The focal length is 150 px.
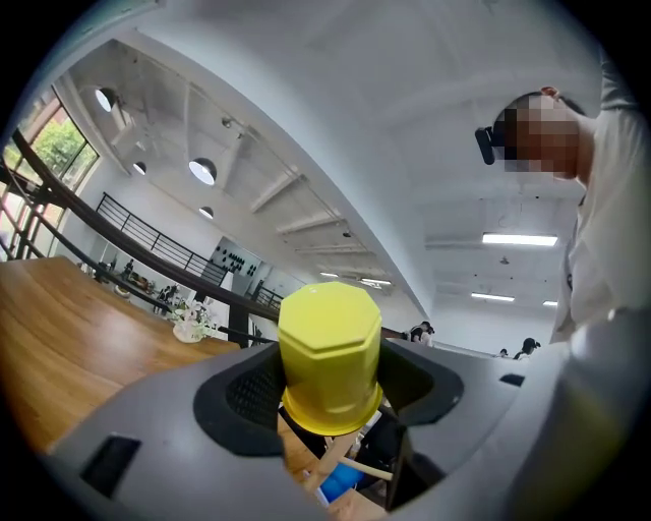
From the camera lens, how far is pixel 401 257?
235.0 centimetres

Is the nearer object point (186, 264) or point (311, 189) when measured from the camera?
point (311, 189)

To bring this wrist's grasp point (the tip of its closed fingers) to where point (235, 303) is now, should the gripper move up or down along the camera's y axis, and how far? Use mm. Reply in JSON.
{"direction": "down", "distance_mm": 198}

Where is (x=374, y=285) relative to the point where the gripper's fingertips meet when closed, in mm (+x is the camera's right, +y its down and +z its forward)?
(1798, 821, 5668)

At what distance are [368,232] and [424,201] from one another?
70.95 inches

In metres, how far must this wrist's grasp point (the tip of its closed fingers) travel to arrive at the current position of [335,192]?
1.463

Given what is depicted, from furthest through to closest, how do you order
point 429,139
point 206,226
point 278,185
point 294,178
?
point 206,226 > point 278,185 > point 294,178 > point 429,139

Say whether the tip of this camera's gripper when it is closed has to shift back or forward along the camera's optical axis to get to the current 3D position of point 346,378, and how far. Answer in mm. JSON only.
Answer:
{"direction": "back", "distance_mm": 52}

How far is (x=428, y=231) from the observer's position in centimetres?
312.9

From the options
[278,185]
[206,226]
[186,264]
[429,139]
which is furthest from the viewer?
[206,226]

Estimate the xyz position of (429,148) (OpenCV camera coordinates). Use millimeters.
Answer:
(1517, -1719, 1732)

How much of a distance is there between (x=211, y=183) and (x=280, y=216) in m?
3.573

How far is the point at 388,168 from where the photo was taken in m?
2.000

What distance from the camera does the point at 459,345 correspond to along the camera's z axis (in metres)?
3.545

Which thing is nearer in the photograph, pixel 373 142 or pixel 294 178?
pixel 373 142

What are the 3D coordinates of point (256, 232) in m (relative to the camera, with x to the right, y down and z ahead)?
(-3.091, -1.321, 6.262)

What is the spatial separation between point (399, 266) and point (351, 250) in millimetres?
2957

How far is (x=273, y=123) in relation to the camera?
882mm

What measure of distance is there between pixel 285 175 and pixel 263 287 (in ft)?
15.556

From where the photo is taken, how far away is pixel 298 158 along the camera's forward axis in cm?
114.0

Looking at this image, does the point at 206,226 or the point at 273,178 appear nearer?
the point at 273,178

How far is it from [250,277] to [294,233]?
3.284 meters

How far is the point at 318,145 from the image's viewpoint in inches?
45.90

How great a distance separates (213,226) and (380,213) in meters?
6.296

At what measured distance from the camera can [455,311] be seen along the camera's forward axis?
13.376ft

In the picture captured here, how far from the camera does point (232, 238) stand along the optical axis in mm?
5879

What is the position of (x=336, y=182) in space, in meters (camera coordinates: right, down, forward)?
(0.074, -0.737, 1.315)
